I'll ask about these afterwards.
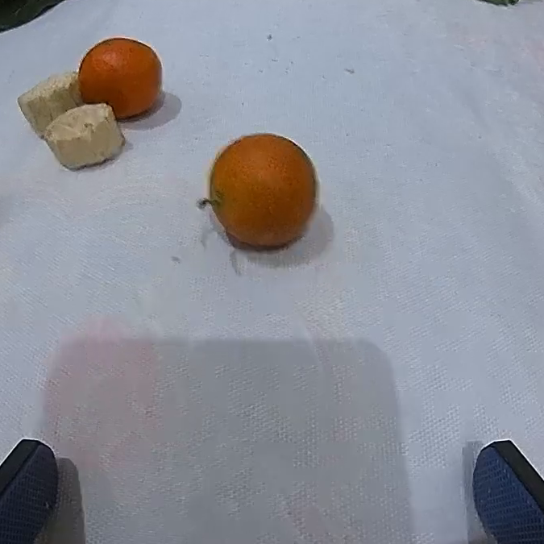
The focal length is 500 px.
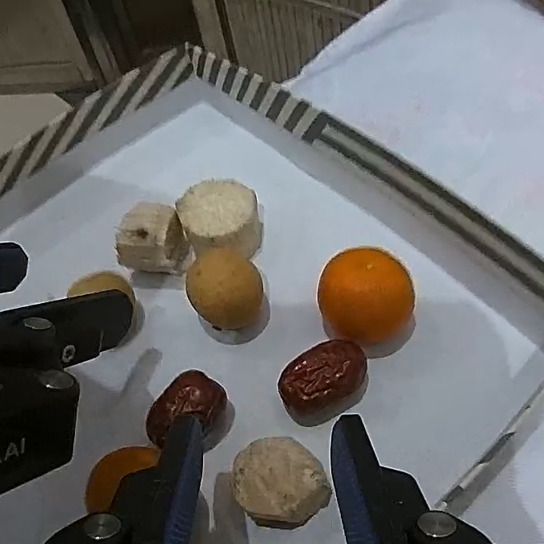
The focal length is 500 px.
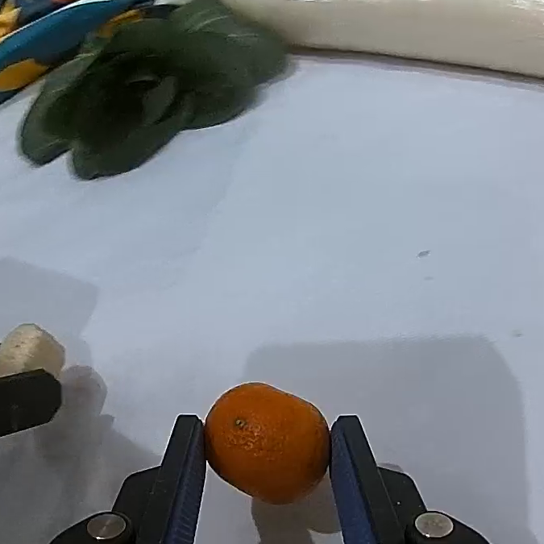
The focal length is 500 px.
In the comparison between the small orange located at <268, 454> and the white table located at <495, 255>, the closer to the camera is the small orange.
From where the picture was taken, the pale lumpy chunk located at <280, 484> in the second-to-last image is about 131mm away.
